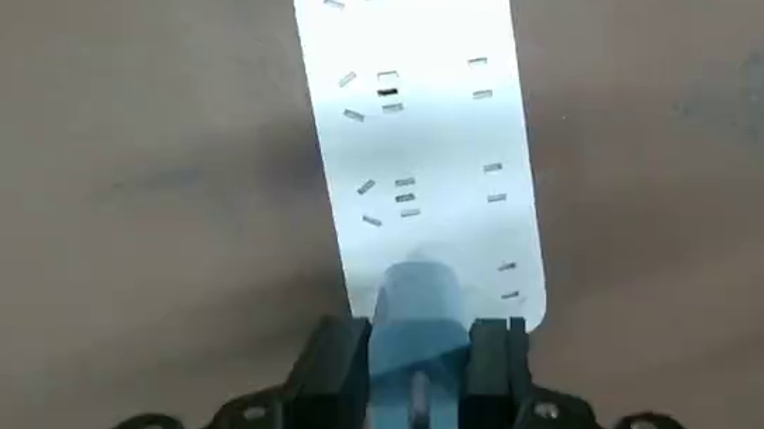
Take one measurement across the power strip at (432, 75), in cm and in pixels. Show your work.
True size ≈ 8.0 cm
Opposite edges: (310, 92), (516, 64)
Size in pixels = √((516 - 310)² + (92 - 64)²) = 208 px
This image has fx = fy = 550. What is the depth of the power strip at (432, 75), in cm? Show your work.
Distance from the camera = focal length × true size / size in pixels = 550 × 8.0 / 208 = 21.2 cm
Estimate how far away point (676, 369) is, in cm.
26.7
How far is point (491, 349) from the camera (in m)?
0.13
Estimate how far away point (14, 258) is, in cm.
21.8
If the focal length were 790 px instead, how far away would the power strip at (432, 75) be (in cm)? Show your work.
Distance from the camera = focal length × true size / size in pixels = 790 × 8.0 / 208 = 30.4 cm
